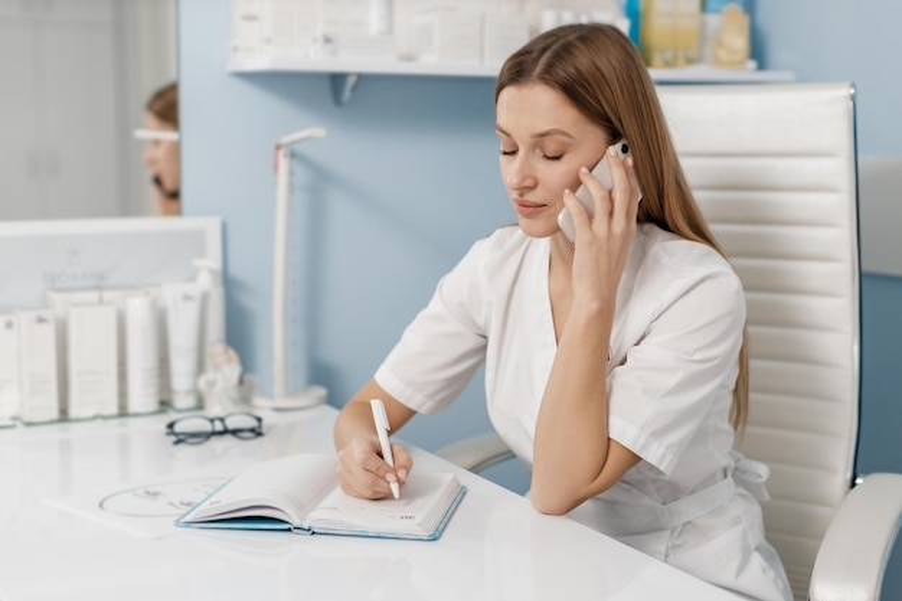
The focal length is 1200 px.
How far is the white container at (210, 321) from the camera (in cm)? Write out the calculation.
Endpoints: (196, 259), (206, 370)
Real size ≈ 19.5 cm
Size in pixels = sqrt((206 - 196)^2 + (370 - 259)^2) = 111 px
Distance from the camera = focal length * real size / size in pixels = 1200 * 19.5 / 111 = 210.8 cm
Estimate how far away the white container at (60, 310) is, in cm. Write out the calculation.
Endpoints: (64, 289), (64, 412)
Real size ≈ 20.7 cm
Size in pixels = 412 - 289 = 123 px
Distance from the camera = focal length * real size / size in pixels = 1200 * 20.7 / 123 = 202.0 cm
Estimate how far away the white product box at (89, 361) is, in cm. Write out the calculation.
Endpoints: (93, 303), (92, 417)
Real size ≈ 18.8 cm
Size in pixels = sqrt((93 - 92)^2 + (417 - 303)^2) = 114 px
Distance from the camera = focal length * real size / size in pixels = 1200 * 18.8 / 114 = 197.9 cm
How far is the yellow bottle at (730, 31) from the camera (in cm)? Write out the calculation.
Endpoints: (730, 2), (730, 67)
Real size ≈ 12.6 cm
Size in pixels = 67 - 2 = 65 px
Distance from the camera = focal length * real size / size in pixels = 1200 * 12.6 / 65 = 232.6 cm
